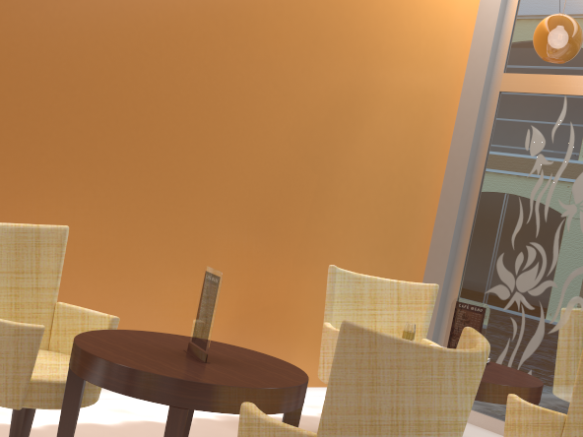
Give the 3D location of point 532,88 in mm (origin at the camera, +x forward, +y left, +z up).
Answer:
(6404, -1787, 970)

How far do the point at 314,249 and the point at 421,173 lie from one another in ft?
3.92

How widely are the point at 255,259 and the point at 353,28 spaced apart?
170 cm

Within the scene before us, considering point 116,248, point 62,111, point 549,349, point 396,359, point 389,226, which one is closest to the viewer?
point 396,359

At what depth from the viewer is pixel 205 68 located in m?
5.13

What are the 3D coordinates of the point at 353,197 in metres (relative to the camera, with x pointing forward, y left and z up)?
(6.12, -0.43, 0.15)

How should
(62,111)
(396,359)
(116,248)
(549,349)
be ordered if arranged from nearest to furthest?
1. (396,359)
2. (62,111)
3. (116,248)
4. (549,349)

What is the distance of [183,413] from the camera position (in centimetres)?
285

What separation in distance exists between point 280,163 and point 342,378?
332cm

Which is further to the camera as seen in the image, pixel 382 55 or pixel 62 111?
pixel 382 55

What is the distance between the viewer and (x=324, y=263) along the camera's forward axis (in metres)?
6.02

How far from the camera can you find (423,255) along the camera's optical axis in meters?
6.75

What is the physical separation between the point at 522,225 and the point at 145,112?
9.64ft

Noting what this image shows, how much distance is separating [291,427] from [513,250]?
4.19 meters

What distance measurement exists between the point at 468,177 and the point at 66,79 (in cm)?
329

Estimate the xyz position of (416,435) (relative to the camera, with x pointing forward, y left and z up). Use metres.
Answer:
(2.46, -0.35, -0.62)

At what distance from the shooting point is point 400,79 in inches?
247

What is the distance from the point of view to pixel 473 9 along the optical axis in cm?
673

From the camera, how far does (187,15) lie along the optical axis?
5.00m

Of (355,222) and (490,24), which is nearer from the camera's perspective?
(355,222)

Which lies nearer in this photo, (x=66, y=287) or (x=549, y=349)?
(x=66, y=287)

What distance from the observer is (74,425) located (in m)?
3.24

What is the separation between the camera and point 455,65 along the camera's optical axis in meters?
6.68
